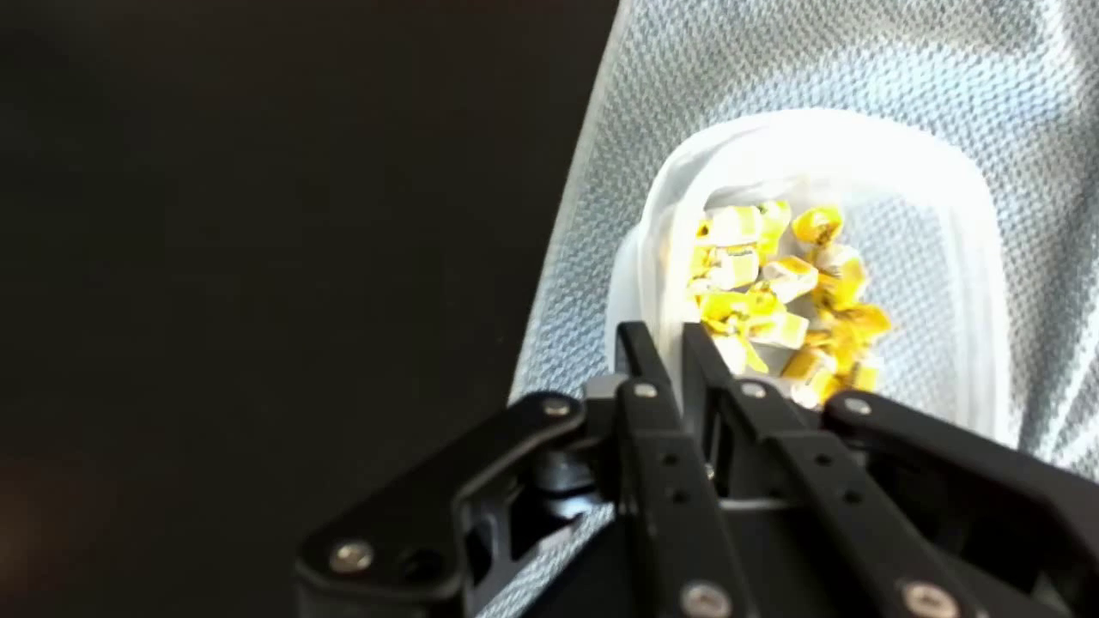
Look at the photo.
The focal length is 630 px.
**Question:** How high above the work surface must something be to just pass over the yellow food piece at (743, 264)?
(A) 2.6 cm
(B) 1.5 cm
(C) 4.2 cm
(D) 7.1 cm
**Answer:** D

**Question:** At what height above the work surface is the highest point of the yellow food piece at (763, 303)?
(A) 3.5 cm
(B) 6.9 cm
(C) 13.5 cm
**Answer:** B

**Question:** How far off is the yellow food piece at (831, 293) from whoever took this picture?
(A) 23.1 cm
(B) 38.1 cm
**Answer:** A

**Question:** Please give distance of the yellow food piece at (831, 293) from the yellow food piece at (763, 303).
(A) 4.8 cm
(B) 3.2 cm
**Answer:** B

